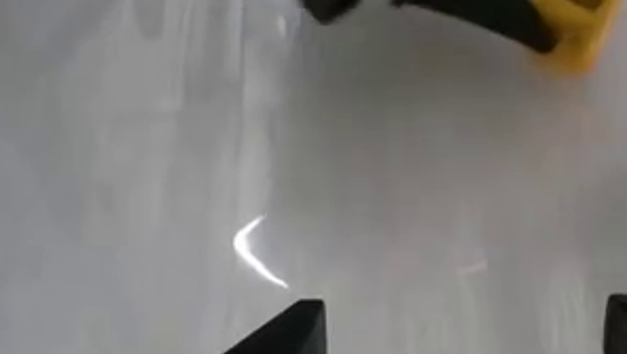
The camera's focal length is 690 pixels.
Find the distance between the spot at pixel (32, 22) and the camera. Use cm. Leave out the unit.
40.4

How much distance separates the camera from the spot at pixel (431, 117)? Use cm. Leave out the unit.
33.8

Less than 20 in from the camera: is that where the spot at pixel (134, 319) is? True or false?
true

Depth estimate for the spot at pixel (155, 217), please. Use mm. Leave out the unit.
304

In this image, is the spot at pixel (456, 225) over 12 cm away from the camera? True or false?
true

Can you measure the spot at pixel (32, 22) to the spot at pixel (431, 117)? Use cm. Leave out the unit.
22.5

